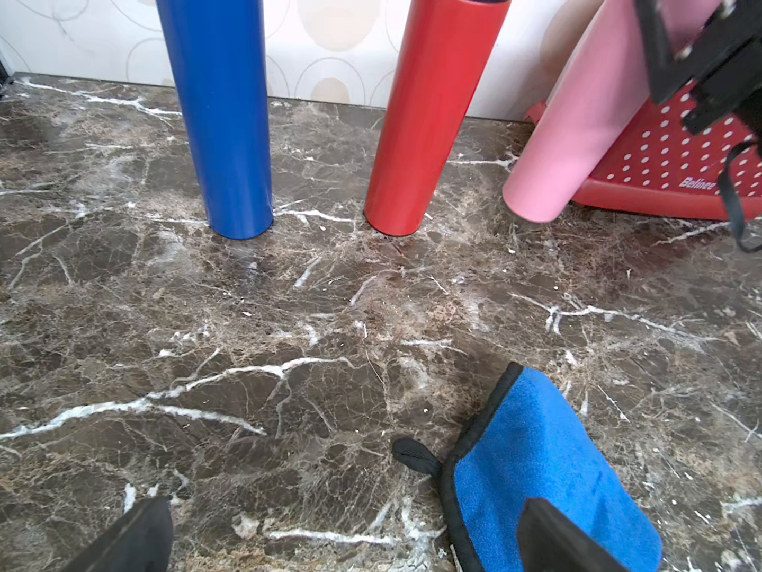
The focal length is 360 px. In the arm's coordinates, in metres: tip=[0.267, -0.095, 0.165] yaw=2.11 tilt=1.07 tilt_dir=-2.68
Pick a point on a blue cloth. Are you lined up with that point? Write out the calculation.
Blue cloth: pixel (534, 456)
Where the gripper would land, going straight down: (306, 551)
Gap right in the image ≈ 0.136 m
Gap up in the image ≈ 0.046 m
Image right, in the arm's axes = (cos(yaw), sin(yaw)) = (cos(2.11), sin(2.11)) = (-0.513, 0.858)
Image up, in the arm's axes = (-sin(yaw), cos(yaw)) = (-0.858, -0.513)
Move = gap right × image right + gap up × image up = 0.136 × (-0.513, 0.858) + 0.046 × (-0.858, -0.513) = (-0.109, 0.093) m
Target = tip + move = (0.267, -0.095) + (-0.109, 0.093) = (0.158, -0.002) m
Length of the move = √((-0.109)² + 0.093²) = 0.143 m
Lined up (within 0.02 m)? 0.143 ≥ 0.02, so no
